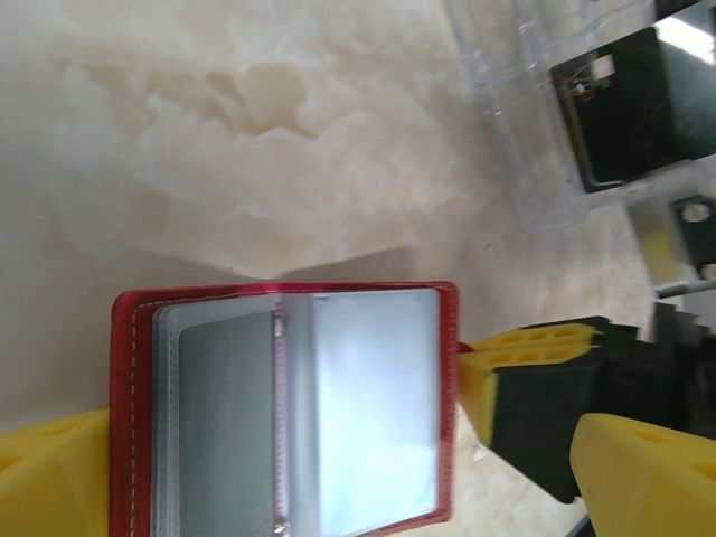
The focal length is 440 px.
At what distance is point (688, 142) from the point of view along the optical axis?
0.814ft

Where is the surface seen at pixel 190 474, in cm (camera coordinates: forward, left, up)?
(10.3, 3.8, -4.8)

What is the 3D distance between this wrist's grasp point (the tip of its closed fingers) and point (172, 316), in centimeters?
4.9

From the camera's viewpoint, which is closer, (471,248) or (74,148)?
(74,148)

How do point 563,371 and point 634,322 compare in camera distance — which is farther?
point 634,322

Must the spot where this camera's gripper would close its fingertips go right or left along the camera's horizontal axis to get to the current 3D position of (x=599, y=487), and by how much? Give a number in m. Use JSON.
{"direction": "right", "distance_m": 0.048}

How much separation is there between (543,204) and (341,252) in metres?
0.18

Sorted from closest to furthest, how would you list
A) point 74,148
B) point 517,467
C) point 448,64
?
1. point 74,148
2. point 517,467
3. point 448,64

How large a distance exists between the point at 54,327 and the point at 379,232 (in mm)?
128

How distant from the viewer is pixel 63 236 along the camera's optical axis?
4.71 inches

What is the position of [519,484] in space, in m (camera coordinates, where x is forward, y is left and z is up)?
(0.281, -0.109, -0.137)

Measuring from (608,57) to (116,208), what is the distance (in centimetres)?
26.0

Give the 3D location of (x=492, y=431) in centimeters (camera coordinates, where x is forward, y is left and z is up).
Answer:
(17.9, -5.8, -6.5)

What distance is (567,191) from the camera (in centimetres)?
32.9

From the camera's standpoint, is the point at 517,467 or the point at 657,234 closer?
the point at 657,234

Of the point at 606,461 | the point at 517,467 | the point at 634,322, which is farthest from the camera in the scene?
the point at 634,322

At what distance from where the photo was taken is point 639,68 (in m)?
0.24

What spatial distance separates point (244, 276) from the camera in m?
0.15

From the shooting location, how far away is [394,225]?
206mm

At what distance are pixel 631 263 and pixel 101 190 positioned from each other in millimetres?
458

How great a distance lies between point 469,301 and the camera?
245mm

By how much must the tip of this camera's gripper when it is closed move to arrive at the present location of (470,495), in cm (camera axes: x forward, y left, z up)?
(15.2, -6.7, -9.1)

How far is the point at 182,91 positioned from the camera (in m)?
0.14

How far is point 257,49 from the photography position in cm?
15.9

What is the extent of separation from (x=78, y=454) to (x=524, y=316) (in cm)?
26.3

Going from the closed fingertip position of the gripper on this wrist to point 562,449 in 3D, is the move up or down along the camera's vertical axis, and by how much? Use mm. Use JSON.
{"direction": "down", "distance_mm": 31}

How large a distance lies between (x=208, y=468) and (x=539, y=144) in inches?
11.37
